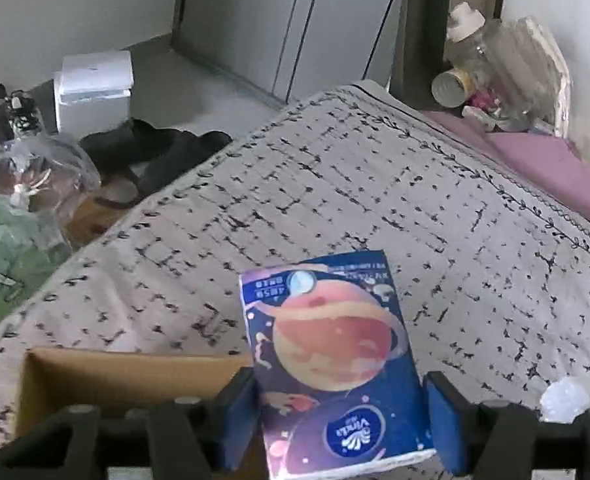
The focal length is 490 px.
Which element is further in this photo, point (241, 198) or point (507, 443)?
point (241, 198)

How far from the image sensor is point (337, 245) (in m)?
0.46

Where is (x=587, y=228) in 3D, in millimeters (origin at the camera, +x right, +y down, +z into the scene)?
(375, -18, 548)

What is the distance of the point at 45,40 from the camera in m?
1.12

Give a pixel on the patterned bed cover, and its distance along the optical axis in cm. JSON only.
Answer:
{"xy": [513, 247], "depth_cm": 49.5}

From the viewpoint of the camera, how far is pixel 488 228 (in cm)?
50.7

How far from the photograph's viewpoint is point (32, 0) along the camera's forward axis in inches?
39.69

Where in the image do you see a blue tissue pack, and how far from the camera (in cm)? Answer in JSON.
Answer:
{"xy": [333, 359], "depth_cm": 14.2}

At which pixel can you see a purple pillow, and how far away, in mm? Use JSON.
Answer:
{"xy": [546, 162], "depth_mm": 638}

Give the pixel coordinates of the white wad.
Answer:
(566,398)

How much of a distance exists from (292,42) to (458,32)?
0.70 metres

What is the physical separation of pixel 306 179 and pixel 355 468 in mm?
395

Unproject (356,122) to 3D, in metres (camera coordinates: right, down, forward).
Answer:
(0.074, -0.145, 0.588)

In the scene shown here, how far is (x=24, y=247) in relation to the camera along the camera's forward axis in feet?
2.96

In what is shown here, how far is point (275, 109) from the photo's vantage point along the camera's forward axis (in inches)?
56.21

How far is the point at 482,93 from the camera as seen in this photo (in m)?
0.77

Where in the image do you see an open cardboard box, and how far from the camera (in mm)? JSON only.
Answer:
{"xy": [121, 385], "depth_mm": 267}

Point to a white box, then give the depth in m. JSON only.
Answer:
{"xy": [95, 90], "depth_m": 1.104}

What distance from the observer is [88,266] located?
1.256 ft

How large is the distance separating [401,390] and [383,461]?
0.073ft

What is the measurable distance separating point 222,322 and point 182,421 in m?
0.29

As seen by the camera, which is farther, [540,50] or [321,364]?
[540,50]

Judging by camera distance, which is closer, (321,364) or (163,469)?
(163,469)
